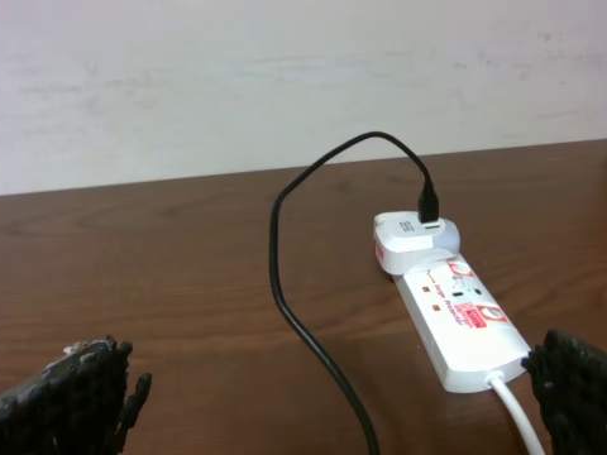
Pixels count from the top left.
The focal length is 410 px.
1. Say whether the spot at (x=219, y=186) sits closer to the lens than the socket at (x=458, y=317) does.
No
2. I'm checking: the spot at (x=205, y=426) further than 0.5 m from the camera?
No
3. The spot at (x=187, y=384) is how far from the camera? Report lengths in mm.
298 mm
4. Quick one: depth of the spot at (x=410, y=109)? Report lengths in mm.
595 mm
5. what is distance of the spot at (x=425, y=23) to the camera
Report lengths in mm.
535 mm
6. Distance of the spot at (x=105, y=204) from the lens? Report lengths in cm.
56.1 cm
